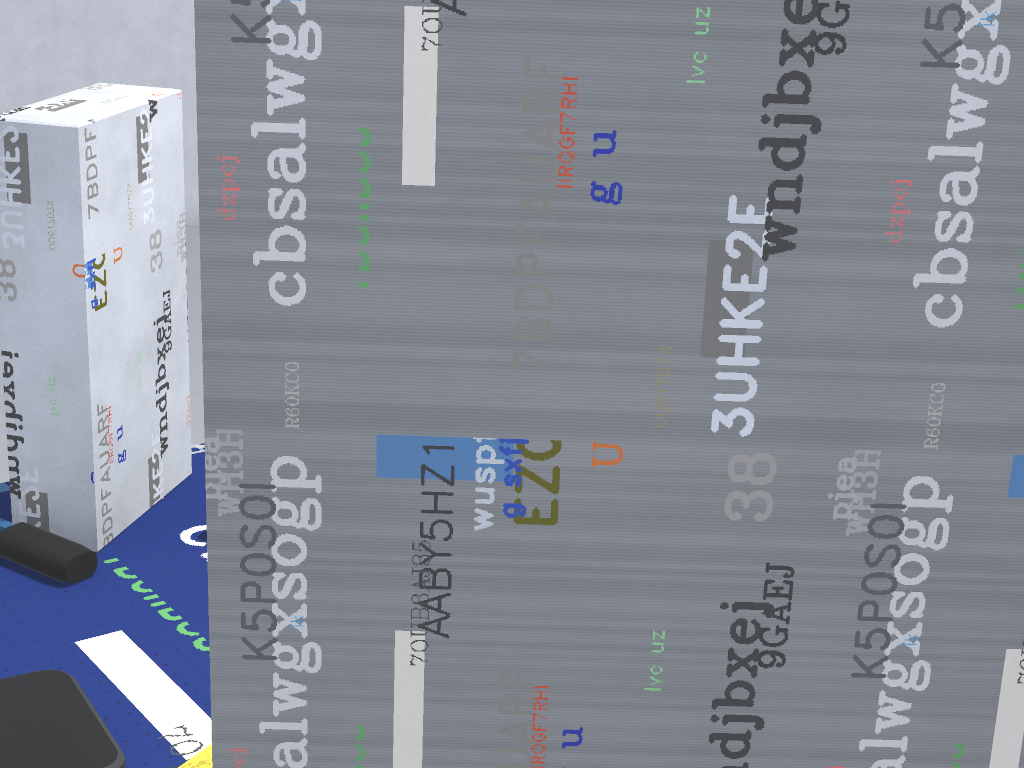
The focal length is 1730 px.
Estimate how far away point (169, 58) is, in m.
3.963
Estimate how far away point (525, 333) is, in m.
0.285
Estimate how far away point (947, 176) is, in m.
0.277
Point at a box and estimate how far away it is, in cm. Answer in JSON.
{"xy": [94, 308], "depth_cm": 66.6}
